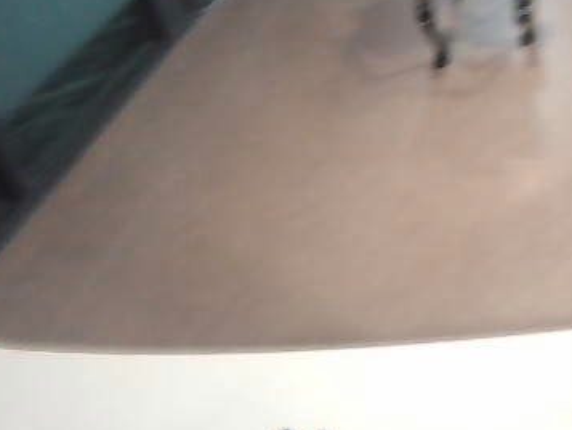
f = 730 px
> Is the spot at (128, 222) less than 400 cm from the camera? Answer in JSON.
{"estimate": true}
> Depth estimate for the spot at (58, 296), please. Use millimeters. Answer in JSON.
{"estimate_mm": 1709}
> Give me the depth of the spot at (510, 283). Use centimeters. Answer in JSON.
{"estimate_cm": 142.7}
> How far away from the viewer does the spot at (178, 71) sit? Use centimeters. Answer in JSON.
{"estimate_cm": 245.3}
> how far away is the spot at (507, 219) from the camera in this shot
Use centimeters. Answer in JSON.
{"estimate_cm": 156.4}
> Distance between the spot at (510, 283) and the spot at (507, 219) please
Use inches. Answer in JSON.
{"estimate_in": 7.5}
